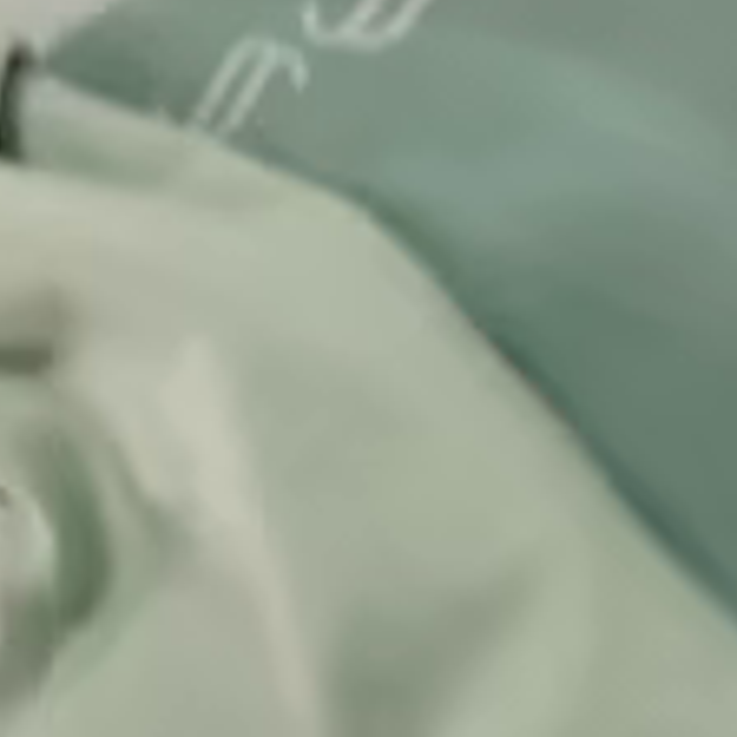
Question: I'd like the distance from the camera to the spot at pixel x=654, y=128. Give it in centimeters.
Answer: 18.1 cm

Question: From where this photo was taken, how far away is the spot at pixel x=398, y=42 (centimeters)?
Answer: 19.9 cm

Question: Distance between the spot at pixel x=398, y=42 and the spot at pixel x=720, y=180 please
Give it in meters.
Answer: 0.048 m

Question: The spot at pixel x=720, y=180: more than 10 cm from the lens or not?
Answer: Yes

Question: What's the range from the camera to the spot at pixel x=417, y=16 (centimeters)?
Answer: 19.7 cm

